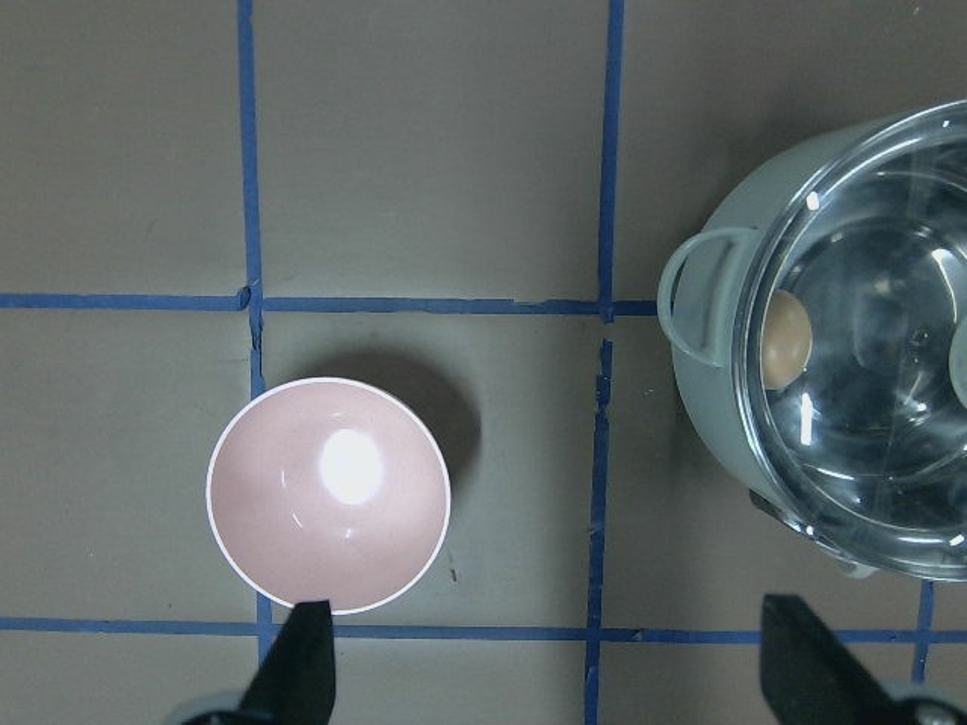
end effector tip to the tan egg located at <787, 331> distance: 0.296 m
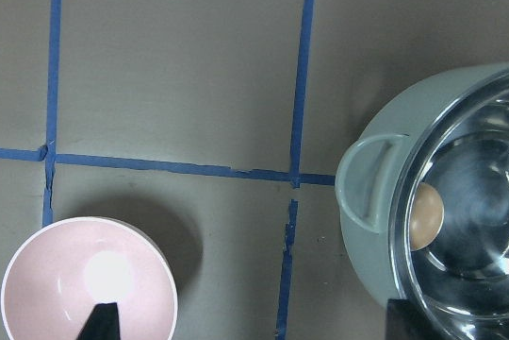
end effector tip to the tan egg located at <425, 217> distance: 0.245 m
